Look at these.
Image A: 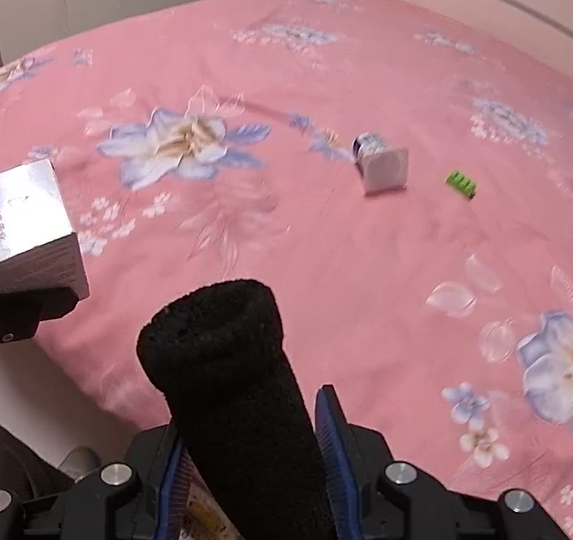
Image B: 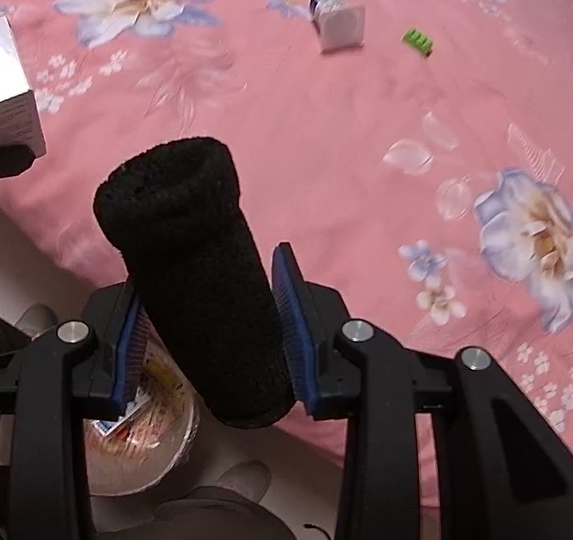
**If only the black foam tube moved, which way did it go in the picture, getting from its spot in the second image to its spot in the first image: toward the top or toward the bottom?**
toward the bottom

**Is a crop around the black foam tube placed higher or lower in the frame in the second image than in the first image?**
higher

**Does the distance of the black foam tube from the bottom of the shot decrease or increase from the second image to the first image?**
decrease

